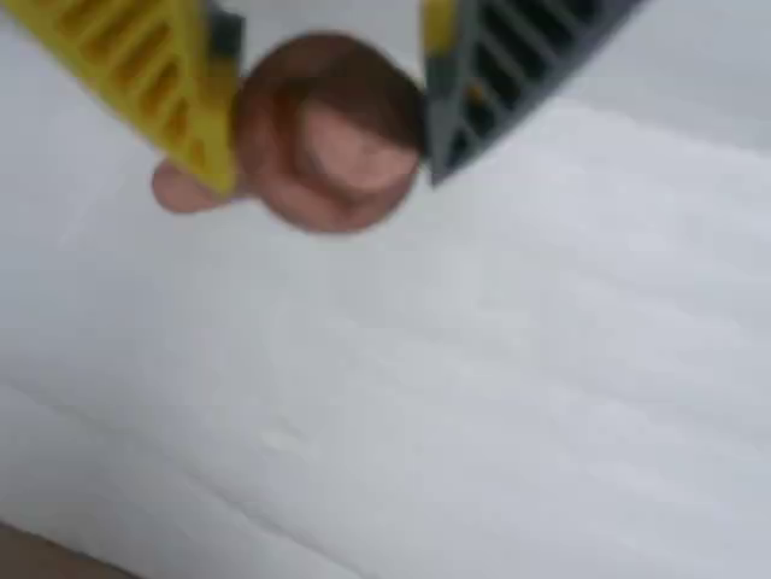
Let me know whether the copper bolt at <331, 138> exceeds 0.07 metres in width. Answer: no
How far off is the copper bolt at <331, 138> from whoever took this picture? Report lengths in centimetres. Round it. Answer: I'd say 9 centimetres.
